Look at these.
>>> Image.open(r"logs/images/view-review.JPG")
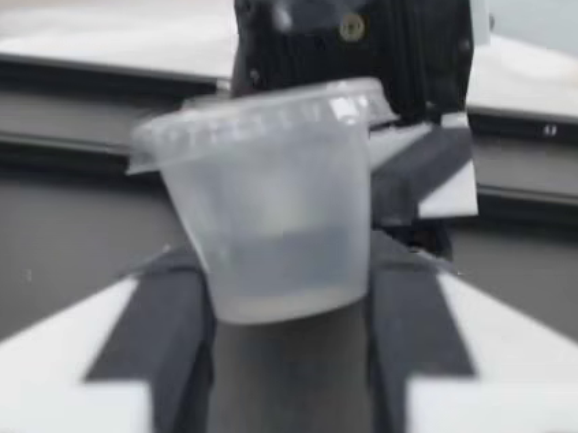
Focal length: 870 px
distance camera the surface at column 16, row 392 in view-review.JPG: ~7.2 centimeters
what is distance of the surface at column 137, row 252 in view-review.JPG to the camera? ~51.5 centimeters
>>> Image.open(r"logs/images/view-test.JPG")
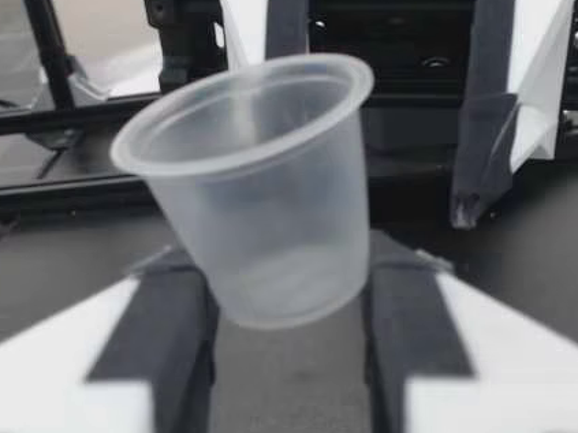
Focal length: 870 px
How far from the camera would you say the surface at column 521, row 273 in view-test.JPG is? ~48.5 centimeters
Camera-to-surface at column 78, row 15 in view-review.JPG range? ~84.3 centimeters
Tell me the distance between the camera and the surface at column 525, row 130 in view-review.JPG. ~71.7 centimeters
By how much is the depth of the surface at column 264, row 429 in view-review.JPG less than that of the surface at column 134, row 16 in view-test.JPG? 47.5 centimeters
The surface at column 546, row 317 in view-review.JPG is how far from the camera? ~49.4 centimeters
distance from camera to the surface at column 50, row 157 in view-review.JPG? ~60.5 centimeters
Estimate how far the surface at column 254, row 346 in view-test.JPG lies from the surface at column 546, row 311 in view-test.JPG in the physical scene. ~15.3 centimeters
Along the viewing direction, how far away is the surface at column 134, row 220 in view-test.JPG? ~63.1 centimeters
